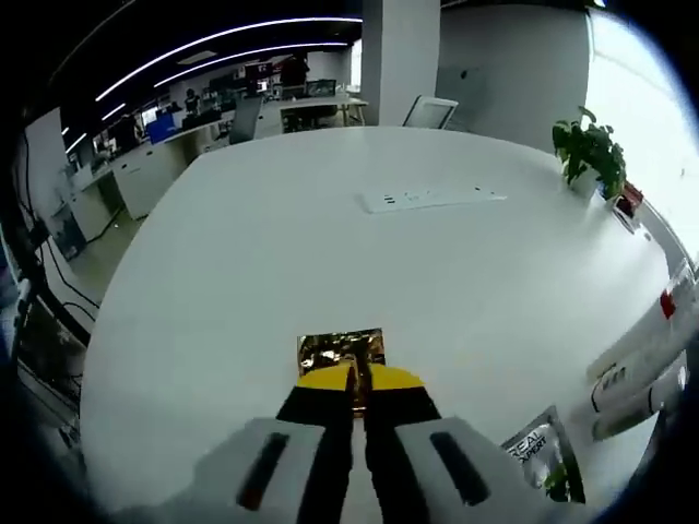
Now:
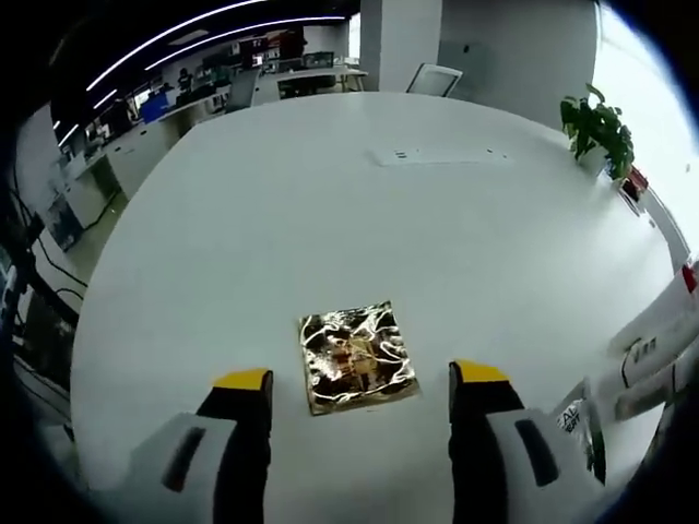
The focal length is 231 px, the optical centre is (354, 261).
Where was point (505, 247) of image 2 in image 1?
[479, 288]
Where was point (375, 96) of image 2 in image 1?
[373, 131]
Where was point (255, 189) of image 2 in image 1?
[256, 233]
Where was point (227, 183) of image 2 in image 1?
[231, 225]
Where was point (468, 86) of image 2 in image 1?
[465, 113]
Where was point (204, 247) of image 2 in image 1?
[212, 286]
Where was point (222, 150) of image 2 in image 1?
[226, 187]
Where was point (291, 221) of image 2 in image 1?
[287, 267]
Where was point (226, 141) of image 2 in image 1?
[230, 178]
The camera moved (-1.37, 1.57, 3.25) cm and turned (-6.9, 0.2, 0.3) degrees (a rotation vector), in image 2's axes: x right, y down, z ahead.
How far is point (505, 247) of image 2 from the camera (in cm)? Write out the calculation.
Match in image 1: (479, 288)
Lens distortion: too large to triangulate
Depth ≈ 19.0 cm
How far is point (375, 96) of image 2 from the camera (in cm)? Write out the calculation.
Match in image 1: (373, 131)
Lens distortion: too large to triangulate
Depth ≈ 61.8 cm
